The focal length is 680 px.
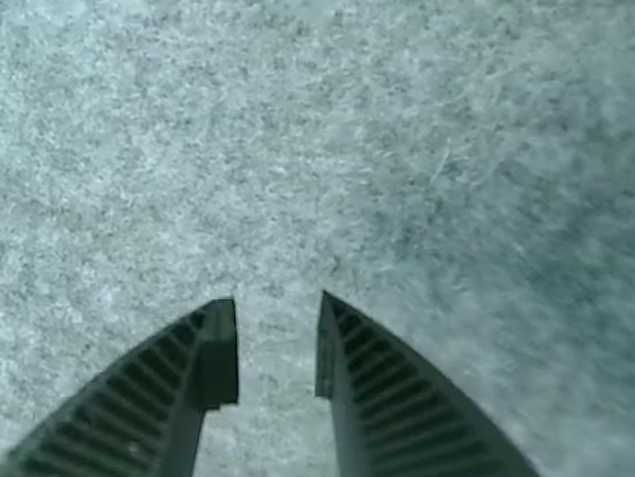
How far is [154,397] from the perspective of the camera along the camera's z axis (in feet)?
0.344

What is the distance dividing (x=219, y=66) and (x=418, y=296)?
0.232 feet

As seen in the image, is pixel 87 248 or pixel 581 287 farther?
pixel 87 248

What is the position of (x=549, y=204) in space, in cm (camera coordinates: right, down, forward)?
(4.8, -0.7, 14.6)

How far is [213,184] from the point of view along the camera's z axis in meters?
0.165

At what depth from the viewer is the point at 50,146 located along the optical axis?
175mm

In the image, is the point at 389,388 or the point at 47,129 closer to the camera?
the point at 389,388

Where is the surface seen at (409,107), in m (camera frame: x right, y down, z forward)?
(0.020, -0.029, 0.150)

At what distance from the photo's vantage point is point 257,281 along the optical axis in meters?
0.166

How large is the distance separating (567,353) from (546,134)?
47 millimetres

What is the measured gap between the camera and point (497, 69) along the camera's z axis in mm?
144

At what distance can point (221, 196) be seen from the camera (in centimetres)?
16.5

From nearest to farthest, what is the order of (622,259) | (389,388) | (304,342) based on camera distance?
(389,388)
(622,259)
(304,342)

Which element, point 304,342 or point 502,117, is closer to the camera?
point 502,117

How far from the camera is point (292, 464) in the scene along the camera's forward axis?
0.565 ft

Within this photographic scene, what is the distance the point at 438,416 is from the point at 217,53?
10.2cm

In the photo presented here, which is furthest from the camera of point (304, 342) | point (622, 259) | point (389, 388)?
point (304, 342)

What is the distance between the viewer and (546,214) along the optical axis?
0.481 ft

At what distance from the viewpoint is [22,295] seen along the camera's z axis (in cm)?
18.7

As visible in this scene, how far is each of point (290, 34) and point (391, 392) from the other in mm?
89

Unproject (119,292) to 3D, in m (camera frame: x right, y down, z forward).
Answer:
(-0.052, 0.014, 0.178)

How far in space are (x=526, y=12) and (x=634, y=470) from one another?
97 millimetres

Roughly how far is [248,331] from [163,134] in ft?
0.174
